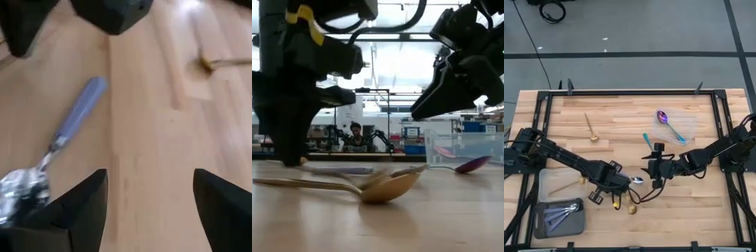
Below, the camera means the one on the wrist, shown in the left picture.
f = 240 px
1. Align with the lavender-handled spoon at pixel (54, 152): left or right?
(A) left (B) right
A
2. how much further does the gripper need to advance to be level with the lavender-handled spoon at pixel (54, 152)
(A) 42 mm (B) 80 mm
B
